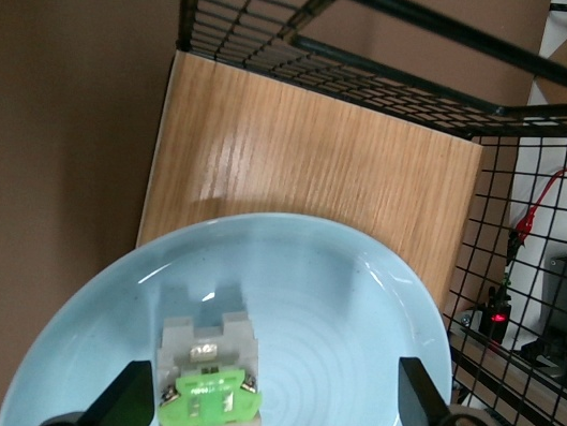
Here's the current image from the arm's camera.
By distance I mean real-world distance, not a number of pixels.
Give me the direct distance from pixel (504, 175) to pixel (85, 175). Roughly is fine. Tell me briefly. Looks like 15 in.
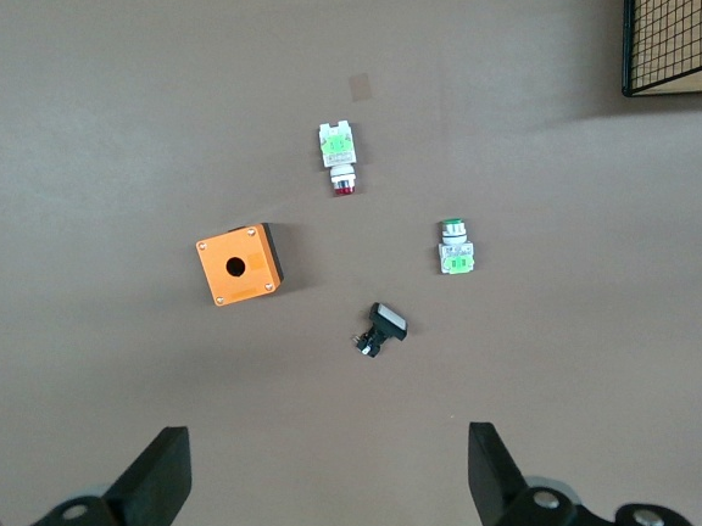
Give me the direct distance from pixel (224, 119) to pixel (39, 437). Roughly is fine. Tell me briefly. Looks like 19 in.
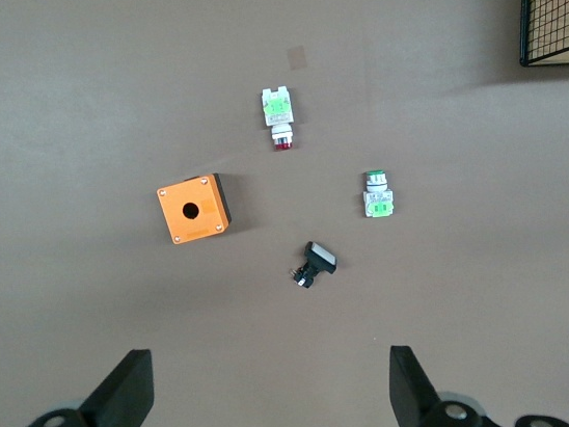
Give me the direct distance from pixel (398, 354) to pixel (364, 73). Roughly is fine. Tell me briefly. Looks like 19 in.
